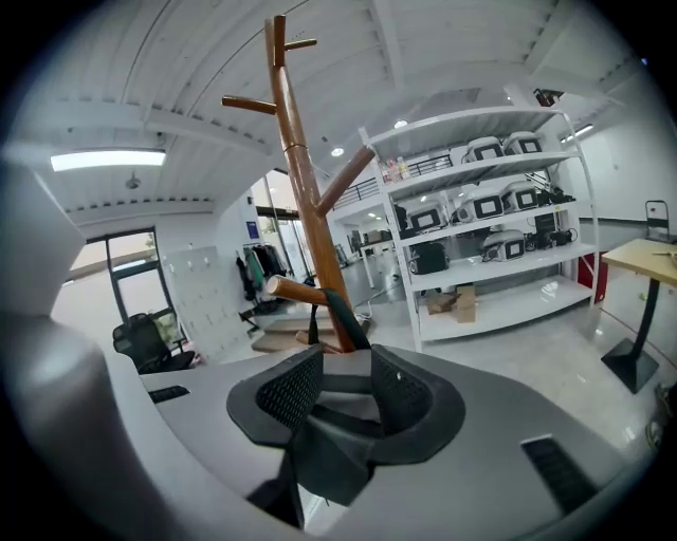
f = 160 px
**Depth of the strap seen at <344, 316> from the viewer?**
176 mm

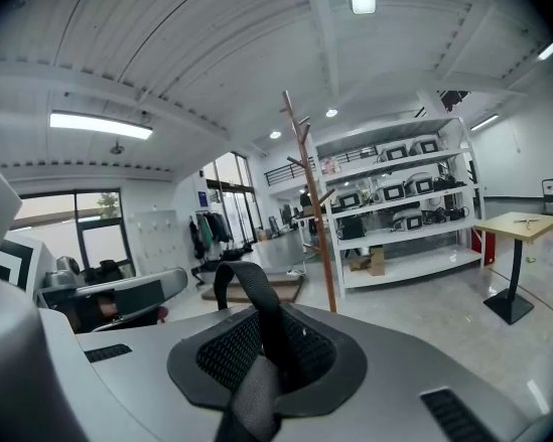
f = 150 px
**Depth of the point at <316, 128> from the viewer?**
6516 mm

